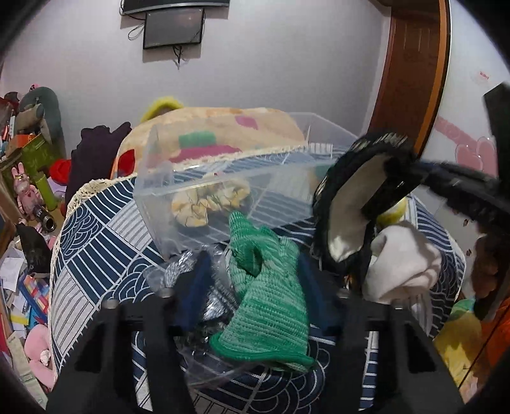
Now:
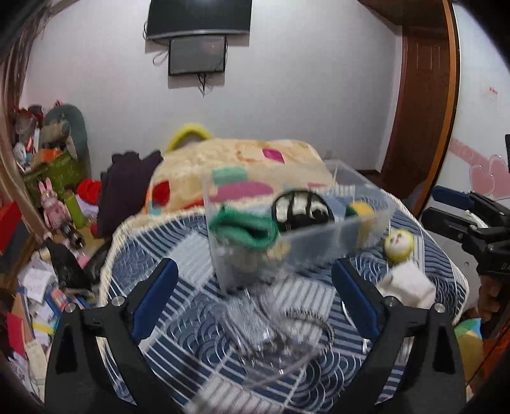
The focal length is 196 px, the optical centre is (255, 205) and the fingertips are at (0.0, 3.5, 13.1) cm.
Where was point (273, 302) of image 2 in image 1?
[223, 266]
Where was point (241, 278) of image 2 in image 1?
[188, 239]
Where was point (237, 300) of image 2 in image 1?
[177, 262]
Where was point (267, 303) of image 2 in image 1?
[217, 268]
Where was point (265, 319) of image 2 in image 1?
[212, 289]
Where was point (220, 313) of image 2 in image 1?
[157, 281]
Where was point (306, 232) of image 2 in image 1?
[265, 169]
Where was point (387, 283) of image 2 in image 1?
[379, 247]
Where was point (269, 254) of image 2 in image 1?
[223, 202]
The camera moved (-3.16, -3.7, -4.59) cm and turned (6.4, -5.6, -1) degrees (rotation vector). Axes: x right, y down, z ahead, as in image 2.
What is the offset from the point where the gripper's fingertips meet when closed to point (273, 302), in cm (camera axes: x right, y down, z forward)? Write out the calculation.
In image 1: (223, 266)
Lens distortion: too large to triangulate
Depth by eye ≈ 18.0 cm
Right of the camera ≈ 1.8 cm
Down from the camera ≈ 9.8 cm
From the fingertips = (right, down, depth) − fingertips = (1.8, 9.8, 18.0) − (0.0, 3.5, 13.1) = (1.8, 6.3, 4.9) cm
Would closing now pinch that exact spot? no
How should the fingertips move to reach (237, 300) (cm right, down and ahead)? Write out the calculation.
In image 1: (177, 262)
Lens distortion: too large to triangulate
Depth by eye ≈ 17.9 cm
Right of the camera ≈ -1.8 cm
Down from the camera ≈ 9.4 cm
From the fingertips = (right, down, depth) − fingertips = (-1.8, 9.4, 17.9) − (0.0, 3.5, 13.1) = (-1.8, 5.9, 4.8) cm
Would closing now pinch that exact spot? no
